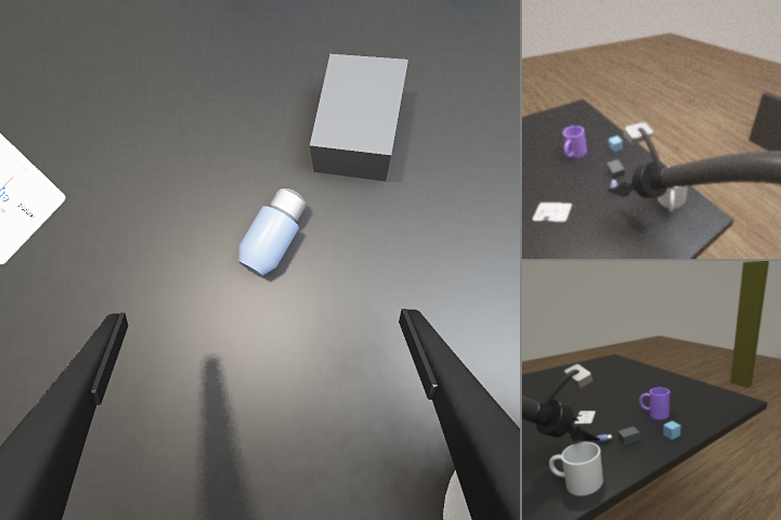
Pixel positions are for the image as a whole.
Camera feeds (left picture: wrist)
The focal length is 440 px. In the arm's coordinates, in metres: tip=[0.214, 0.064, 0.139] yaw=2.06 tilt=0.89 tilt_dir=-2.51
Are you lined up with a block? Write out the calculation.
Block: pixel (358, 116)
Going straight down, the gripper lands at: (286, 333)
Gap right in the image ≈ 0.040 m
Gap up in the image ≈ 0.099 m
Image right, in the arm's axes = (cos(yaw), sin(yaw)) = (cos(2.06), sin(2.06)) = (-0.470, 0.883)
Image up, in the arm's axes = (-sin(yaw), cos(yaw)) = (-0.883, -0.470)
Move = gap right × image right + gap up × image up = 0.040 × (-0.470, 0.883) + 0.099 × (-0.883, -0.470) = (-0.106, -0.011) m
New position = tip + move = (0.214, 0.064) + (-0.106, -0.011) = (0.108, 0.053) m
Length of the move = √((-0.106)² + (-0.011)²) = 0.107 m
Lined up (within 0.02 m)? 0.107 ≥ 0.02, so no
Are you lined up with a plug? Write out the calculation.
Plug: pixel (271, 232)
Going straight down, the gripper lands at: (286, 333)
Gap right in the image ≈ -0.004 m
Gap up in the image ≈ 0.046 m
Image right, in the arm's axes = (cos(yaw), sin(yaw)) = (cos(2.06), sin(2.06)) = (-0.470, 0.883)
Image up, in the arm's axes = (-sin(yaw), cos(yaw)) = (-0.883, -0.470)
Move = gap right × image right + gap up × image up = -0.004 × (-0.470, 0.883) + 0.046 × (-0.883, -0.470) = (-0.039, -0.025) m
New position = tip + move = (0.214, 0.064) + (-0.039, -0.025) = (0.175, 0.039) m
Length of the move = √((-0.039)² + (-0.025)²) = 0.046 m
Lined up (within 0.02 m)? 0.046 ≥ 0.02, so no
